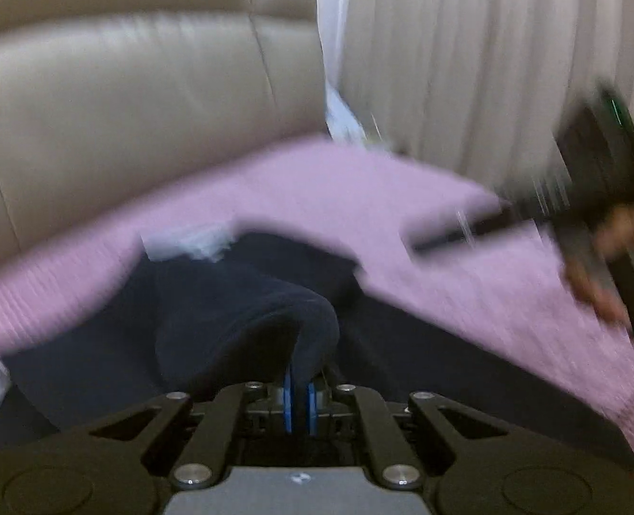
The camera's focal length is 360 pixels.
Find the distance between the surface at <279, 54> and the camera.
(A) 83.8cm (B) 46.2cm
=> (A) 83.8cm
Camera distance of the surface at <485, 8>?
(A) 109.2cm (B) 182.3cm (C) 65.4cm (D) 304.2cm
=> (A) 109.2cm
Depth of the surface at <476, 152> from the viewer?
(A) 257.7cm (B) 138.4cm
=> (B) 138.4cm
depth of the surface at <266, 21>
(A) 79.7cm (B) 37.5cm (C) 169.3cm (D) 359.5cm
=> (A) 79.7cm
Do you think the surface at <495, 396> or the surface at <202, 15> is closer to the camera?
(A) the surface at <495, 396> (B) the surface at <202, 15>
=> (A) the surface at <495, 396>
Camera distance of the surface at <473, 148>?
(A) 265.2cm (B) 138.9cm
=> (B) 138.9cm
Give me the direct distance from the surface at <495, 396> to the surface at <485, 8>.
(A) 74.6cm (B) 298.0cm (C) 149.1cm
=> (C) 149.1cm
